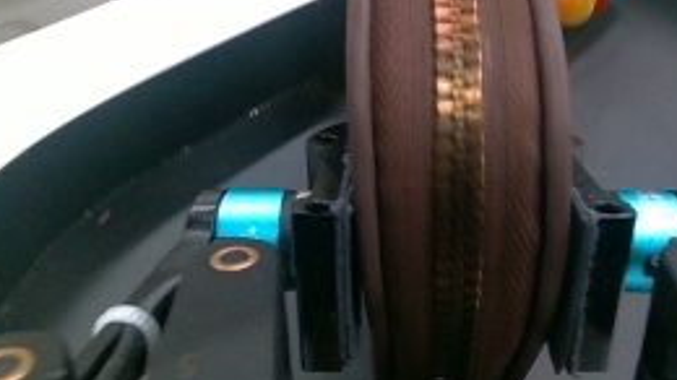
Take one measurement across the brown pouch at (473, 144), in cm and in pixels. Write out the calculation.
Real span ≈ 2.8 cm
Edge pixels: (353, 152), (569, 139)
Apparent span = sqrt((569 - 353)^2 + (152 - 139)^2) = 216 px
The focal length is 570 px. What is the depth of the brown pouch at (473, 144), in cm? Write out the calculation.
Distance = focal length * real span / apparent span = 570 * 2.8 / 216 = 7.4 cm
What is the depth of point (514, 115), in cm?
7.1
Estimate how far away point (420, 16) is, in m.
0.073
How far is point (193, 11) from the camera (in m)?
0.265
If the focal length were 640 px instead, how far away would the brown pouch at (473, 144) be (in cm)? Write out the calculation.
Distance = focal length * real span / apparent span = 640 * 2.8 / 216 = 8.3 cm
